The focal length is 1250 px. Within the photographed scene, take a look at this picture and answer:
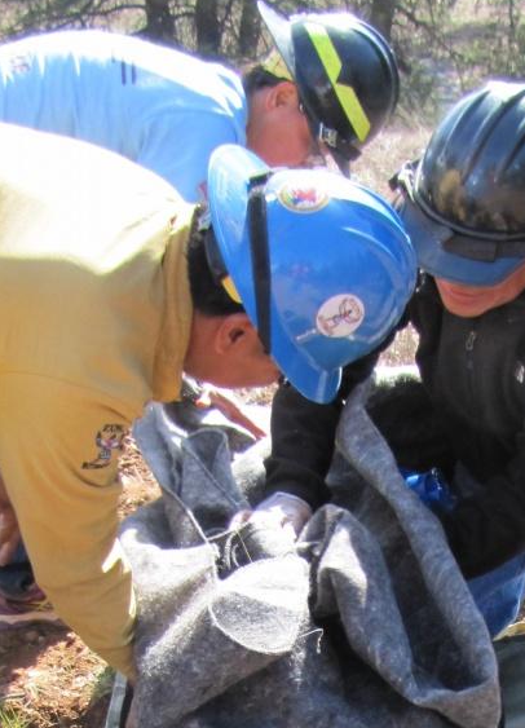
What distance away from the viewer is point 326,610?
8.19 feet

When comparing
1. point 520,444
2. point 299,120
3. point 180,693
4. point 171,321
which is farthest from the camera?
point 299,120

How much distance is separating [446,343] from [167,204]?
3.78ft

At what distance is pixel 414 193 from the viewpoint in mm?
2612

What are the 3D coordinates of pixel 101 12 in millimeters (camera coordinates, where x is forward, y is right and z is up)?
(13241, -1680, 3620)

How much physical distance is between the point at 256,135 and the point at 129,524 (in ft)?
3.49

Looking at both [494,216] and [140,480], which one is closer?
[494,216]

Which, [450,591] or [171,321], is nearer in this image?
[171,321]

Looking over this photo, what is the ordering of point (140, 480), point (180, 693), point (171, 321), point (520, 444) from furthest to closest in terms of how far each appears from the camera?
point (140, 480) > point (520, 444) > point (180, 693) > point (171, 321)

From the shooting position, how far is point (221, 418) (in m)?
3.35

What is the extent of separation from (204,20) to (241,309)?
40.4 ft

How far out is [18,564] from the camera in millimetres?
3342

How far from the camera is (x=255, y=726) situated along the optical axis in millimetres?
2396

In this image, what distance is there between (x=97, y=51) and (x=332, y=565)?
1.48 metres

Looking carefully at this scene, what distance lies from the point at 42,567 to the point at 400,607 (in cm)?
97

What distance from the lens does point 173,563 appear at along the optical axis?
252 cm

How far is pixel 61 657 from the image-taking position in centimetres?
327

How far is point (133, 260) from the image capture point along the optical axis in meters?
1.82

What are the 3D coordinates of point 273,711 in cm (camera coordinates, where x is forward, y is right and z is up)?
(240, 2, -68)

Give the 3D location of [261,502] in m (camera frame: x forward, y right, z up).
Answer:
(2.91, 0.00, -0.32)

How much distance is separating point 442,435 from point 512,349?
47cm

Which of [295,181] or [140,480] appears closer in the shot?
[295,181]

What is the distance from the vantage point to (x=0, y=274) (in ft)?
5.80
